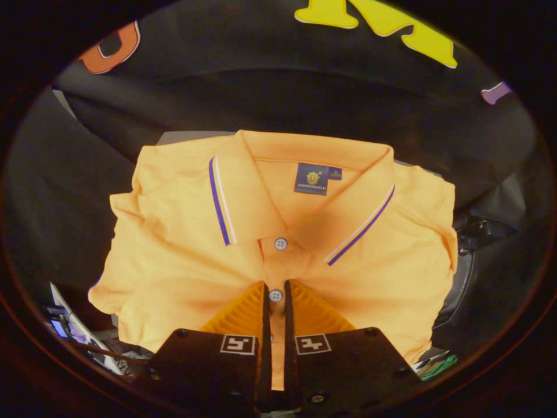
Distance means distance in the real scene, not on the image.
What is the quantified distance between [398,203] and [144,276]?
253 mm

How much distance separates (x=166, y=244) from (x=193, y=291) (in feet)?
0.176

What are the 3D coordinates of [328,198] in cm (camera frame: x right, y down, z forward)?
(4.1, -1.0, 15.0)

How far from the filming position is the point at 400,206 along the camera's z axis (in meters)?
0.144

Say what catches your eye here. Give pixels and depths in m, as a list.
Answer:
- folded orange polo shirt (181, 243): 0.146 m

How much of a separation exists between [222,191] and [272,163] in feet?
0.174

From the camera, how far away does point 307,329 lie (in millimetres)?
78

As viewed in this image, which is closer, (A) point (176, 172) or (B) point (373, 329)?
(B) point (373, 329)

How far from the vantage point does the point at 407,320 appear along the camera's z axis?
10.9cm

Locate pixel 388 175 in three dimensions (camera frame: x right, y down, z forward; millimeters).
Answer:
(93, -33, 137)

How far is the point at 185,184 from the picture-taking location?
16.0cm

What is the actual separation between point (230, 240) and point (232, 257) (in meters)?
0.019

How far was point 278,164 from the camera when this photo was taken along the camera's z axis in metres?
0.160

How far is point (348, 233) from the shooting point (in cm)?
12.8

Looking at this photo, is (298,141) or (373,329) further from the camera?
(298,141)

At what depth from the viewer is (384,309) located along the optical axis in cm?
11.5

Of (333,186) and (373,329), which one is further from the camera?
(333,186)

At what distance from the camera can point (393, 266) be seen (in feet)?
0.425
